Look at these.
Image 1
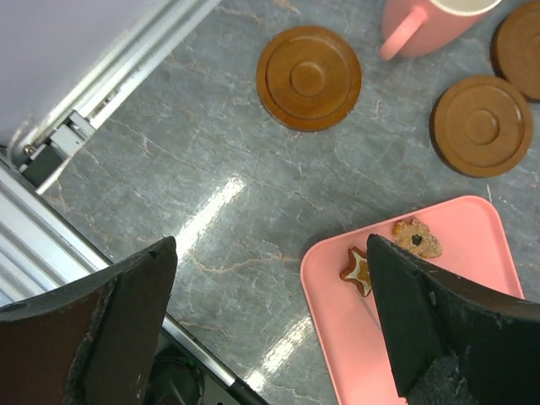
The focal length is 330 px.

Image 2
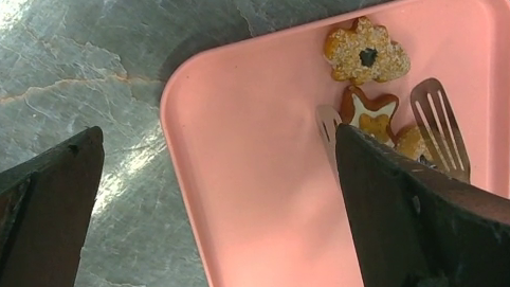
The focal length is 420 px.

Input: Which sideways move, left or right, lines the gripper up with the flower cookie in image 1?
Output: Right.
